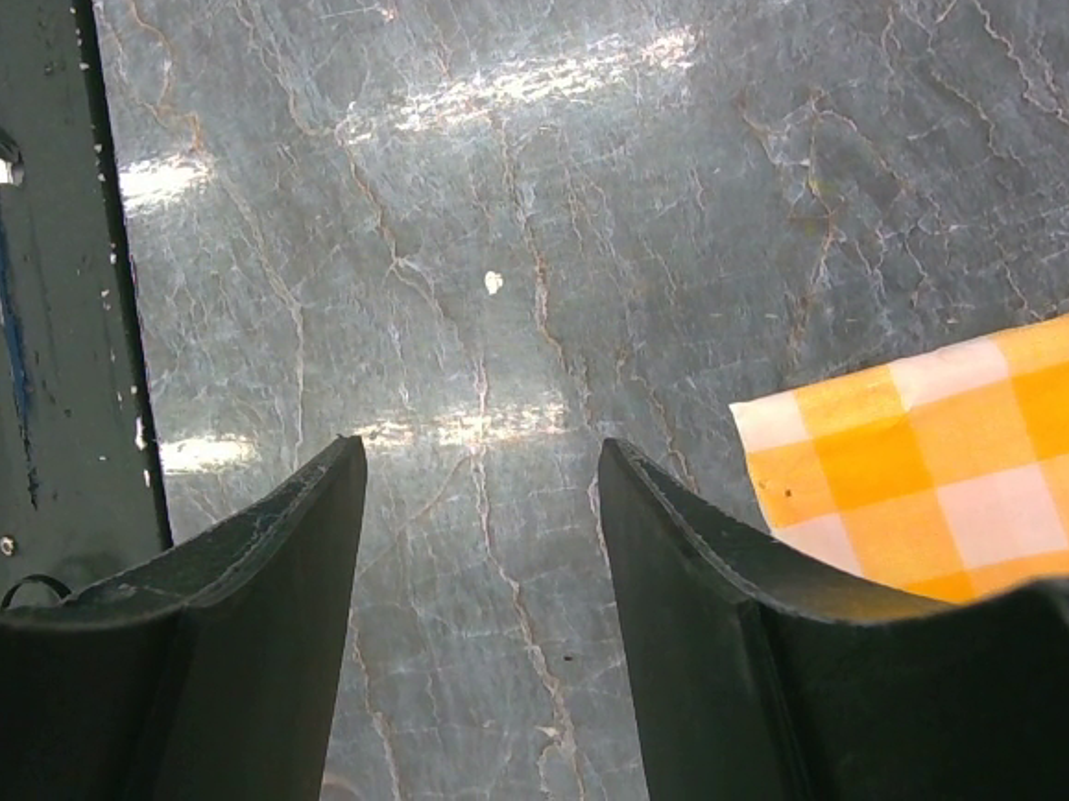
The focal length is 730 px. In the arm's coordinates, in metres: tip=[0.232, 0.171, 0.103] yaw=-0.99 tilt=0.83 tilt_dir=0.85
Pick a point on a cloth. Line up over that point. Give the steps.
Cloth: pixel (927, 473)
Going straight down, the gripper lands at: (563, 403)
Offset right in the picture ~ 0.106 m
Offset up in the picture ~ -0.016 m
Picture right, in the arm's axes = (cos(yaw), sin(yaw)) = (cos(-0.99), sin(-0.99)) = (0.549, -0.836)
Picture up, in the arm's axes = (-sin(yaw), cos(yaw)) = (0.836, 0.549)
Move = offset right * picture right + offset up * picture up = 0.106 * (0.549, -0.836) + (-0.016) * (0.836, 0.549) = (0.045, -0.097) m
New position = tip + move = (0.232, 0.171) + (0.045, -0.097) = (0.277, 0.074) m
Distance to move = sqrt(0.045**2 + (-0.097)**2) = 0.107 m
Lined up already (within 0.02 m)? 0.107 >= 0.02, so no
